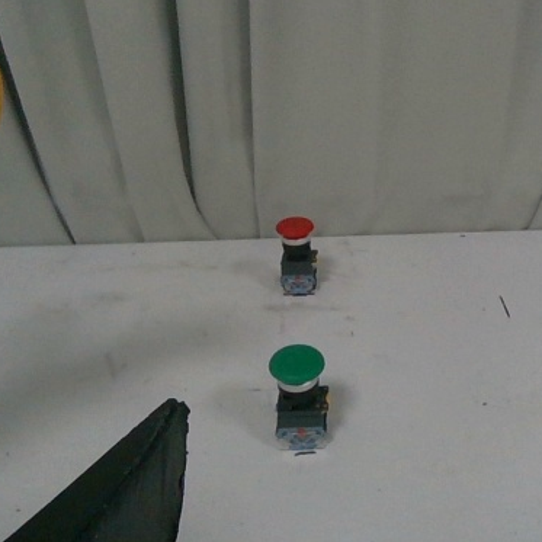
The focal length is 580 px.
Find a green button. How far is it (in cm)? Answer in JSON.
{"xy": [297, 365], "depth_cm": 40.0}
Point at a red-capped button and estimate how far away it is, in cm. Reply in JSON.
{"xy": [297, 227], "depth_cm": 58.3}
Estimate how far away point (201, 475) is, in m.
0.41
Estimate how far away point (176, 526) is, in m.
0.09
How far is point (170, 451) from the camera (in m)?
0.09
